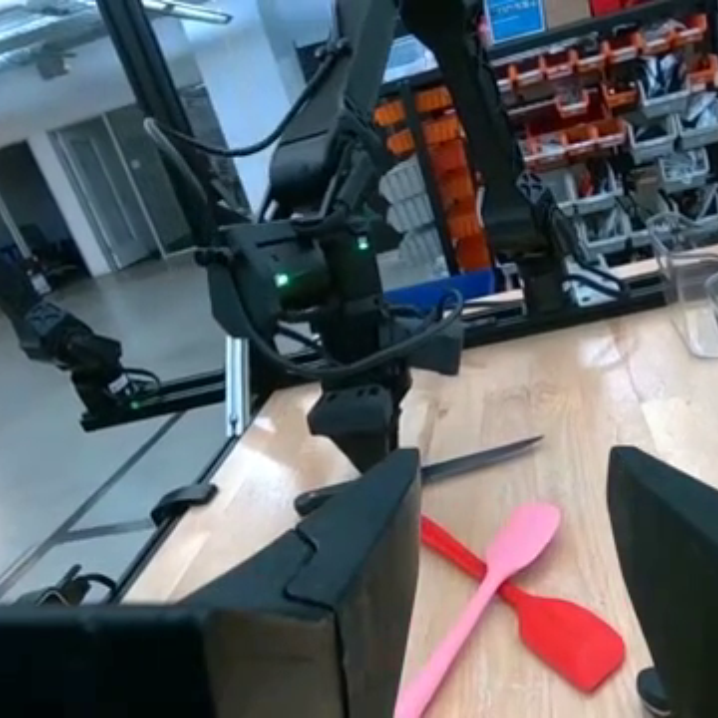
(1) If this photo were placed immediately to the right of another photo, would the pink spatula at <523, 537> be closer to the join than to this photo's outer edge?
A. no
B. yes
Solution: A.
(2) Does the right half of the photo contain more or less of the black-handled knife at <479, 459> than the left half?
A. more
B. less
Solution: A.
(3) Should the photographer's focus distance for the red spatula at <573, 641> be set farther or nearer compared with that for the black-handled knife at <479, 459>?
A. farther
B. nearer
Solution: B.
